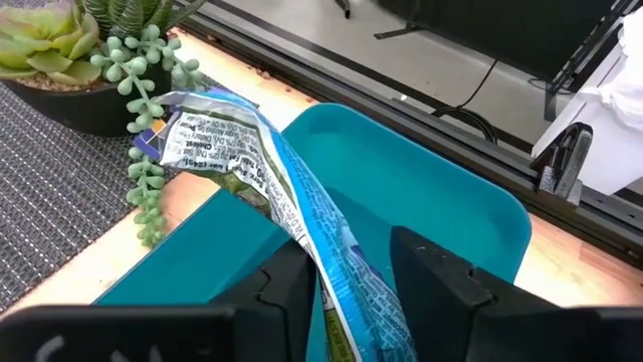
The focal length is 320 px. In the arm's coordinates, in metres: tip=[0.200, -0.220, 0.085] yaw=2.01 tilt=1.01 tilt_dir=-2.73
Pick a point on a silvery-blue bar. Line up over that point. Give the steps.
Silvery-blue bar: pixel (271, 191)
Where the gripper would land: (334, 314)
Gap right in the image: about -0.027 m
Gap up in the image: about 0.002 m
Image right, in the arm's axes = (cos(yaw), sin(yaw)) = (cos(2.01), sin(2.01)) = (-0.425, 0.905)
Image up, in the arm's axes = (-sin(yaw), cos(yaw)) = (-0.905, -0.425)
Move = gap right * image right + gap up * image up = -0.027 * (-0.425, 0.905) + 0.002 * (-0.905, -0.425) = (0.010, -0.025) m
Goal = tip + move = (0.200, -0.220) + (0.010, -0.025) = (0.210, -0.245) m
Distance to move = sqrt(0.010^2 + (-0.025)^2) = 0.027 m
Lined up before the move (within 0.02 m)? 0.027 >= 0.02, so no
